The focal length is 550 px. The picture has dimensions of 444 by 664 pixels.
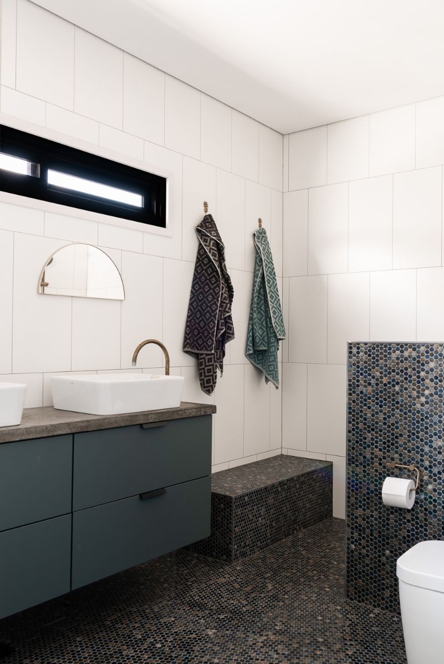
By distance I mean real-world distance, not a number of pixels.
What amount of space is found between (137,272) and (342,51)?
1.55m

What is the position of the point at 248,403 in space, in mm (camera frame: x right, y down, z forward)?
(175, 469, 3604)

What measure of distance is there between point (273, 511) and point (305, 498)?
0.34 meters

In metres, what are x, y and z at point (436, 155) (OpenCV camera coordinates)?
(1.28, -1.06, 3.28)

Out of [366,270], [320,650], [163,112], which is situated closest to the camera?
[320,650]

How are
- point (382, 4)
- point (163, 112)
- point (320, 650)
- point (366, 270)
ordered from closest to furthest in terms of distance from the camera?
point (320, 650) → point (382, 4) → point (163, 112) → point (366, 270)

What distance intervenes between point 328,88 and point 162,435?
228cm

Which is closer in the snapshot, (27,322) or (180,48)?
(27,322)

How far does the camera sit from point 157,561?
2.87 metres

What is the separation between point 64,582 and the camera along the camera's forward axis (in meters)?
1.92

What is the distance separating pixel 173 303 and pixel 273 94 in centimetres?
144

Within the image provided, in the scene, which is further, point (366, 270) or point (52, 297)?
point (366, 270)

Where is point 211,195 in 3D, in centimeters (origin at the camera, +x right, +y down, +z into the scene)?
(-6, -83, 332)

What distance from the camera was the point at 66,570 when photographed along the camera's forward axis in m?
1.92

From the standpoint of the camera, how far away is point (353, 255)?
11.9 feet

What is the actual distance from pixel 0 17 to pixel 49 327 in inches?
48.0

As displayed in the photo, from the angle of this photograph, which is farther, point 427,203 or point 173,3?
point 427,203

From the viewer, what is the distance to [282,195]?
13.1 ft

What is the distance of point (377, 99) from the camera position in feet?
11.1

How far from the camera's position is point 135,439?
85.7 inches

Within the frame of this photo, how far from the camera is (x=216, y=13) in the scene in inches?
98.1

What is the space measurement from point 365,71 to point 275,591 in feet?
9.00

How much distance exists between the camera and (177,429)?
237 cm
